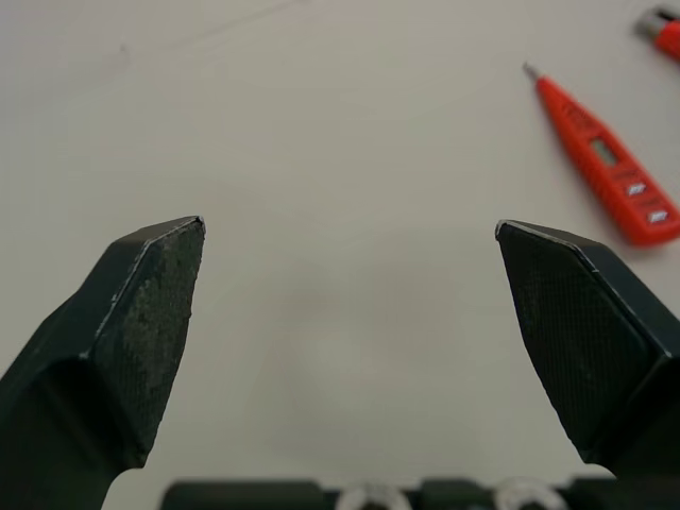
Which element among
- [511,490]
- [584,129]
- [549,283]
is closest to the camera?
[511,490]

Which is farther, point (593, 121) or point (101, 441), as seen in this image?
point (593, 121)

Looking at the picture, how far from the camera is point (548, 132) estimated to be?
217 millimetres

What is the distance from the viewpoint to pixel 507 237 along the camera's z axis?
0.307 ft

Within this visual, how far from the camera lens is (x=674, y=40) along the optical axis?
235mm

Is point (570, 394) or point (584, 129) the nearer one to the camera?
point (570, 394)

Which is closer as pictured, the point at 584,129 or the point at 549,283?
the point at 549,283

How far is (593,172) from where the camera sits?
19.0 centimetres

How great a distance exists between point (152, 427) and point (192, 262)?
3.5cm

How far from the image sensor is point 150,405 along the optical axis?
6.7 centimetres

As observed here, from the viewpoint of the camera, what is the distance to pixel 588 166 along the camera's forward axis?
0.192 meters

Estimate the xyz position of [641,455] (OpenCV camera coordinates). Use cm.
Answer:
(4.4, 2.9, 5.9)

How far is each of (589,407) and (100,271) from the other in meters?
0.081

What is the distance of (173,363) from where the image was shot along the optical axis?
0.252 feet

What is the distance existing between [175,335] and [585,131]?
21.3 cm

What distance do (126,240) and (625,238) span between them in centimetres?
18.7

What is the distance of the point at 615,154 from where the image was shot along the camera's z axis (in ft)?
0.632

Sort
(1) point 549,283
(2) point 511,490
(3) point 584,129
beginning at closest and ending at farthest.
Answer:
(2) point 511,490, (1) point 549,283, (3) point 584,129

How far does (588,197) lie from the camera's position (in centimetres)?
18.7

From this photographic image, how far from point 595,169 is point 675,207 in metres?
0.036

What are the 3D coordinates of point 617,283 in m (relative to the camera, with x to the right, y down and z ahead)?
(0.043, 0.004, 0.063)

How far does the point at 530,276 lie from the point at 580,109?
0.177 m

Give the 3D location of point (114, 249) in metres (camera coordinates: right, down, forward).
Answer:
(-0.038, -0.001, 0.069)
